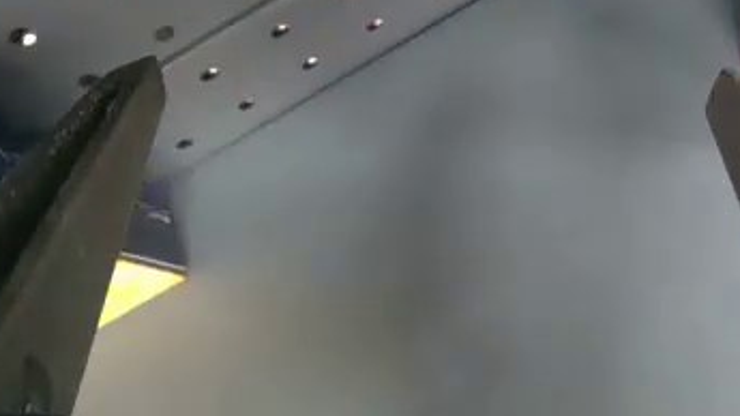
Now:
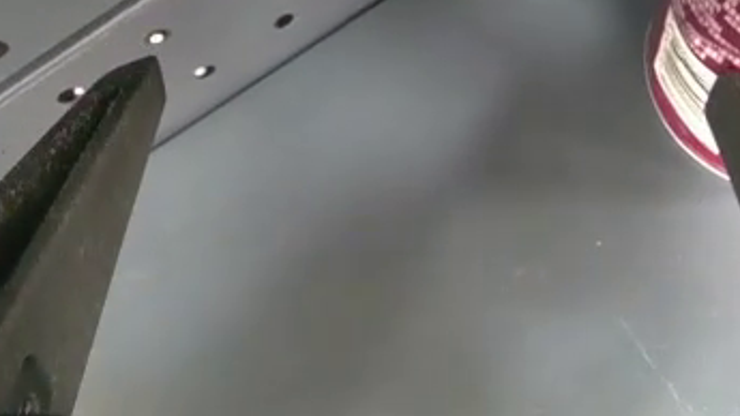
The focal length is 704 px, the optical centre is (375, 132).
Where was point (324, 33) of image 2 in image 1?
[471, 0]
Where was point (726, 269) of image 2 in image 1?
out of view
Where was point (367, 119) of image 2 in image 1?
[509, 67]
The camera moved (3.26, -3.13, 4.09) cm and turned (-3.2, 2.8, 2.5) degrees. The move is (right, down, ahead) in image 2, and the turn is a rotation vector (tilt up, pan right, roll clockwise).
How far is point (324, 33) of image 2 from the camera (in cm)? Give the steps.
In image 1: (471, 0)
Lens distortion: small
Without the rotation = (471, 0) rotated by (3.2, -2.8, -2.5) degrees = (430, -44)
Shift in x = 430 − 324 = 106 px
Pixels from centre = 430 − 375 = 55 px
Depth = (focal length × move right − pixels from centre × move ahead) / shift = (704 × 3.26 − 55 × 4.09) / 106 = (2295.04 − 224.95) / 106 = 2070.09 / 106 = 19.5 cm
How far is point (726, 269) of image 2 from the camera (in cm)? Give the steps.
In image 1: out of view, so can't triangulate
Estimated depth ≈ 15.7 cm
